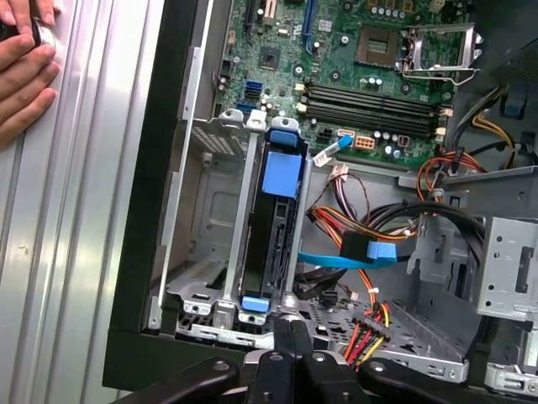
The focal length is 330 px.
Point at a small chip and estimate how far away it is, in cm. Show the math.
Location: (270, 55)
Opposite edges: (268, 68), (271, 47)
Size in the image = sqrt((271 - 268)^2 + (68 - 47)^2) = 21 px
Actual size ≈ 2.3 cm
Distance = focal length * actual size / size in the image = 330 * 2.3 / 21 = 36.1 cm
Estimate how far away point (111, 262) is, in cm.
37.9
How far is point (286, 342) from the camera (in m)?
0.131
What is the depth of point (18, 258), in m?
0.377
